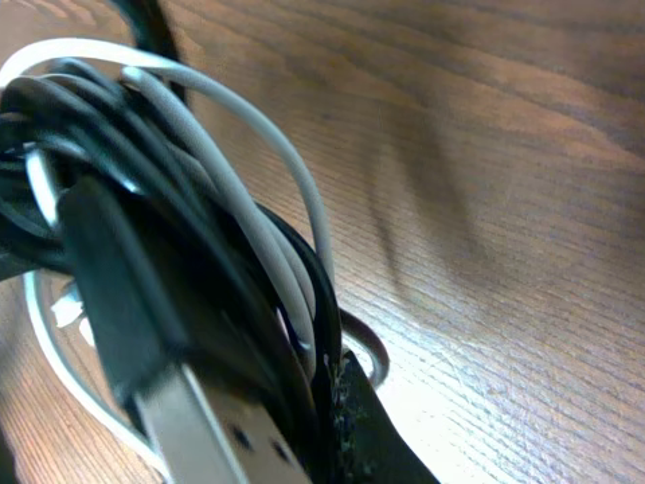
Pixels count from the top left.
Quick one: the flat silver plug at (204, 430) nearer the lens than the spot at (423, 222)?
Yes.
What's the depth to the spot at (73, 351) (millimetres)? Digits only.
322
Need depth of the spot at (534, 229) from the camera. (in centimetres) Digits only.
19.2
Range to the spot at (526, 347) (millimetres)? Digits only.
187
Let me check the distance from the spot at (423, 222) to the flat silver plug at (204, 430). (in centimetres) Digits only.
17.9
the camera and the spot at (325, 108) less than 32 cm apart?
Yes.
